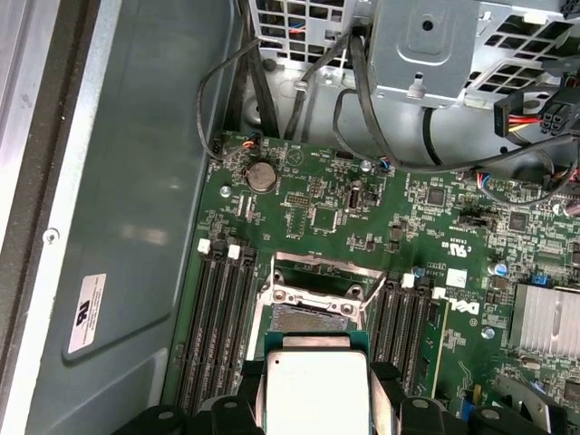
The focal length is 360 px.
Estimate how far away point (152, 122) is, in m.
0.170
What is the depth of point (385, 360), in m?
0.240
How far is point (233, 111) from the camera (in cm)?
27.7
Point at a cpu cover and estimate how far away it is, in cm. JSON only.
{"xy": [319, 265], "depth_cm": 24.9}
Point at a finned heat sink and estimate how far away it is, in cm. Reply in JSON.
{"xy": [548, 317], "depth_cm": 22.9}
